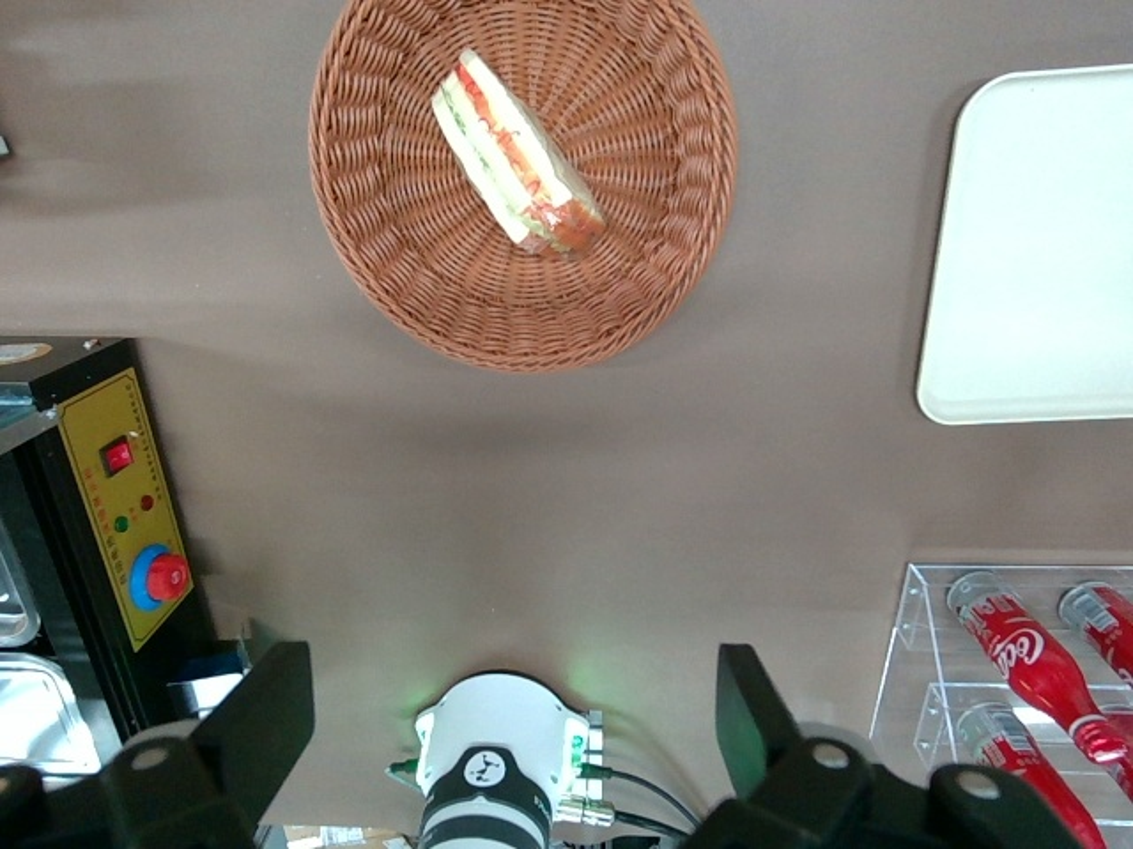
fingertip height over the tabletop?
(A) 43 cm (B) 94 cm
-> (A)
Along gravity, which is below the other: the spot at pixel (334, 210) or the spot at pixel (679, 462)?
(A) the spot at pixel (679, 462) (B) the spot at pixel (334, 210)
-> (A)
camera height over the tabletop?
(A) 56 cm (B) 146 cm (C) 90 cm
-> (A)
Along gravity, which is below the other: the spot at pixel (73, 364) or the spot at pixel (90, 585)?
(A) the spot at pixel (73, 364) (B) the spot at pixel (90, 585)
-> (A)
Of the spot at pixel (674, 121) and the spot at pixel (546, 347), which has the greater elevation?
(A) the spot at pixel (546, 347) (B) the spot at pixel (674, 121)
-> (A)
